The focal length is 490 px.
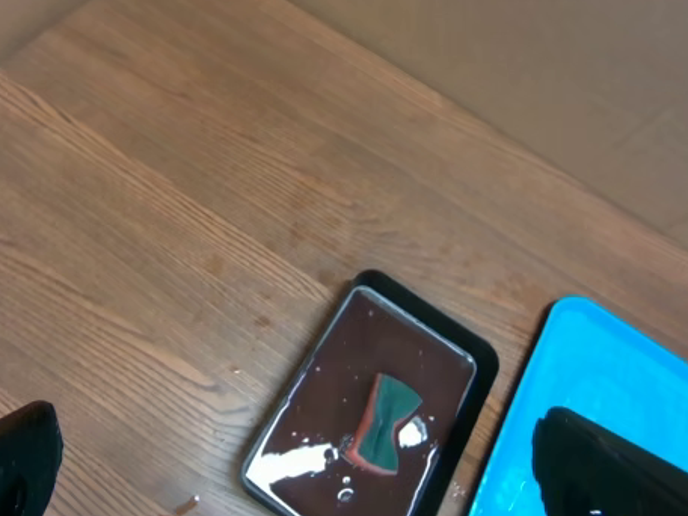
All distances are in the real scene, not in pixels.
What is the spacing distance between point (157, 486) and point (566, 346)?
50.1cm

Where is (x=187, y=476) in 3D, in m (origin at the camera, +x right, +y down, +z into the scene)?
(-0.151, 0.211, 0.460)

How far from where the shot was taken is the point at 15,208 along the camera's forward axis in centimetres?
51.1

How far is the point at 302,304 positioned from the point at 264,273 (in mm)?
56

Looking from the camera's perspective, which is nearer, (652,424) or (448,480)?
(448,480)

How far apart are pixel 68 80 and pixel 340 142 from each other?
1.185 ft

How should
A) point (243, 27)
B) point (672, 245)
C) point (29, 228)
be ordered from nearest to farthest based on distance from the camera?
point (29, 228), point (243, 27), point (672, 245)

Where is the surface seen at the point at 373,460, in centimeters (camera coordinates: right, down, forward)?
(2.9, 21.0, 51.2)

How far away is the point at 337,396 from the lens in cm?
52.8

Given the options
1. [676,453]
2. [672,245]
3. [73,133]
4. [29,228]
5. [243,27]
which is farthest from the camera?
[672,245]

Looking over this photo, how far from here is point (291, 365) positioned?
1.742 ft

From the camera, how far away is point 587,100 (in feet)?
2.198

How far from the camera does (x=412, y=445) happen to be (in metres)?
0.530

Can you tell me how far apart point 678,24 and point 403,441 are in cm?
54.2

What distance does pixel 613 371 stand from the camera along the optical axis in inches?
25.22

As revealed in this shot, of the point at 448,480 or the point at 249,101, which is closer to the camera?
the point at 448,480

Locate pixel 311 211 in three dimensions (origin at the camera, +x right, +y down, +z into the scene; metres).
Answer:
(-0.042, -0.058, 0.615)

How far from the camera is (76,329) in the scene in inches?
18.95

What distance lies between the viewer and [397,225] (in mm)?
643

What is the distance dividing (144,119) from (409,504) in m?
0.542

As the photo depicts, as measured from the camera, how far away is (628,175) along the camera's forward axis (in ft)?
2.379

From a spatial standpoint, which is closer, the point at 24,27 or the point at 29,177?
the point at 29,177

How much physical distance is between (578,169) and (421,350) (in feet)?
1.281
